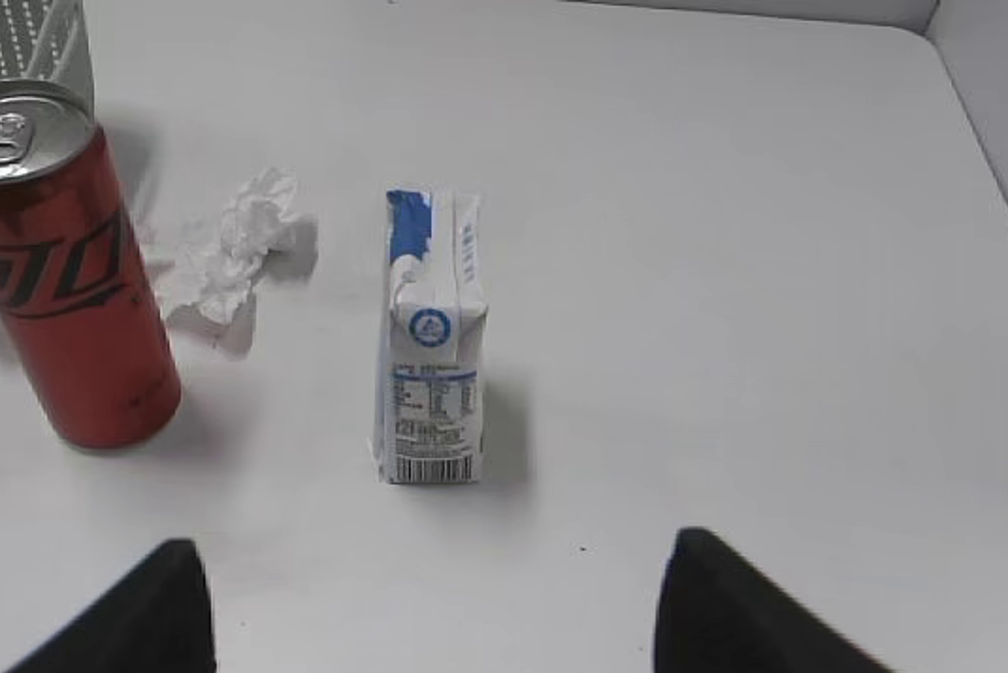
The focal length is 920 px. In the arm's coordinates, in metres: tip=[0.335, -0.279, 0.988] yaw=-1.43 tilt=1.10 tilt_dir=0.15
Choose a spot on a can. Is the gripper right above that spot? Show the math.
Can: pixel (17, 159)
Where the gripper would land: below the image
Offset right in the image ≈ -0.129 m
Offset up in the image ≈ 0.190 m
Image right, in the arm's axes = (cos(yaw), sin(yaw)) = (cos(-1.43), sin(-1.43)) = (0.140, -0.990)
Image up, in the arm's axes = (-sin(yaw), cos(yaw)) = (0.990, 0.140)
Move = offset right × image right + offset up × image up = -0.129 × (0.140, -0.990) + 0.190 × (0.990, 0.140) = (0.170, 0.154) m
Target = tip + move = (0.335, -0.279) + (0.170, 0.154) = (0.505, -0.125) m
Distance to move = √(0.170² + 0.154²) = 0.229 m
Lined up (within 0.02 m)? 0.229 ≥ 0.02, so no
